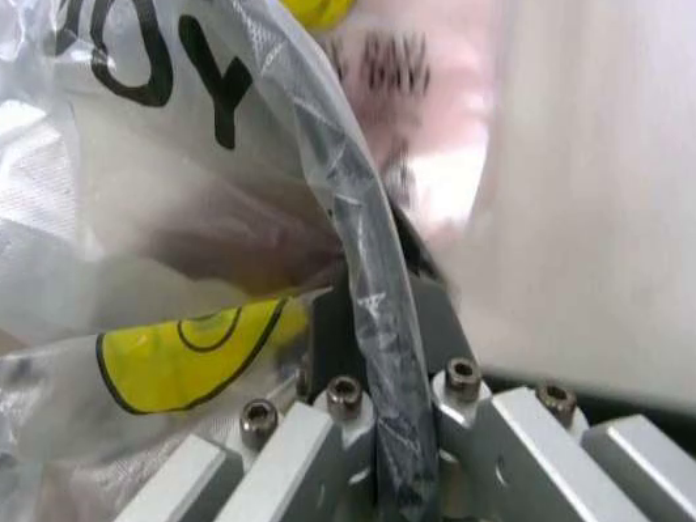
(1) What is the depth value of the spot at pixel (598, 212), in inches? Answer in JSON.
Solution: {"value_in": 15.3}
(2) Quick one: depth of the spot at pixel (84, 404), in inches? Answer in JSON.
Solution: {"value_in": 4.7}
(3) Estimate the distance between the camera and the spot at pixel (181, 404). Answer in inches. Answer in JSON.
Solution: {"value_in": 4.8}
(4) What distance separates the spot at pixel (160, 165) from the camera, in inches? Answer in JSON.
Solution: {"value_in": 4.7}
